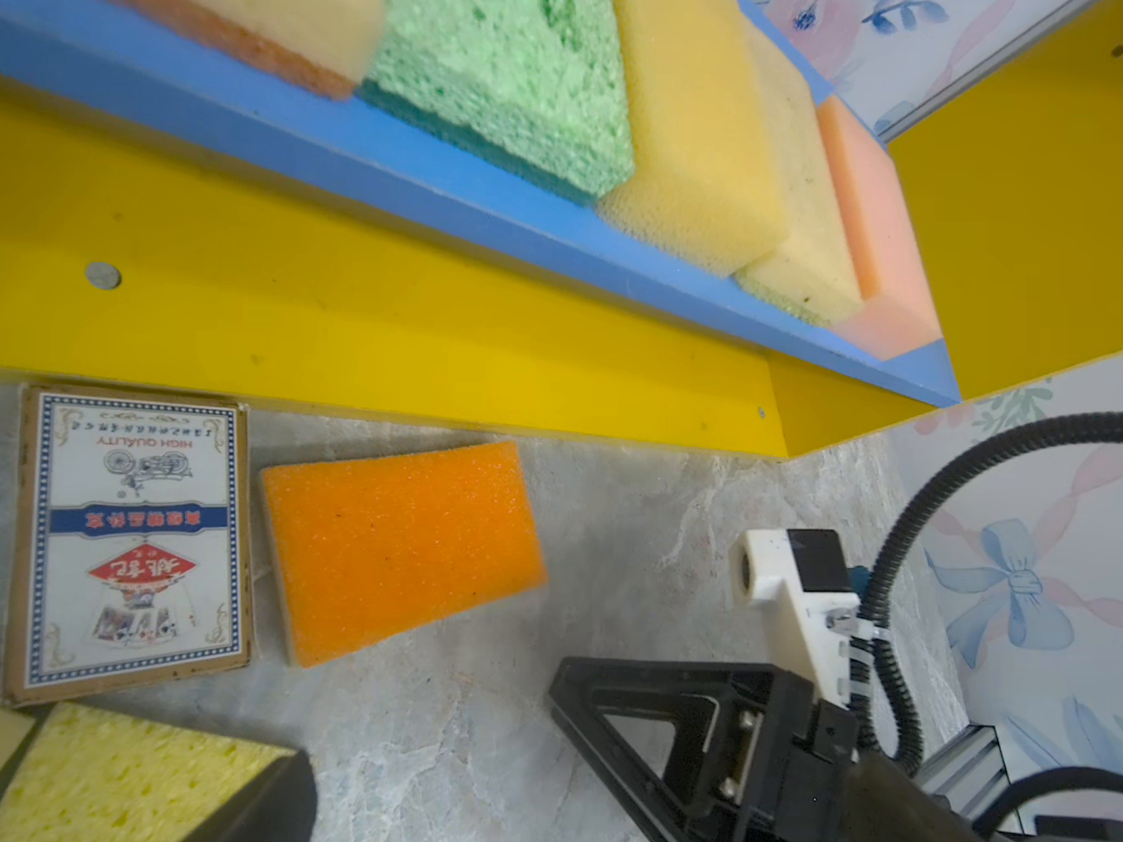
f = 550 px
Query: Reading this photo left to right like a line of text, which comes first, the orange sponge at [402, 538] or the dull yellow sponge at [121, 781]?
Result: The dull yellow sponge
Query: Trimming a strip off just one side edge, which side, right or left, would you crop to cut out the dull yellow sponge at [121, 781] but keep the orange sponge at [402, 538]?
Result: Left
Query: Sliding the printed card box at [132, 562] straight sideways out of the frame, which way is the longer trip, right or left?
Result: Right
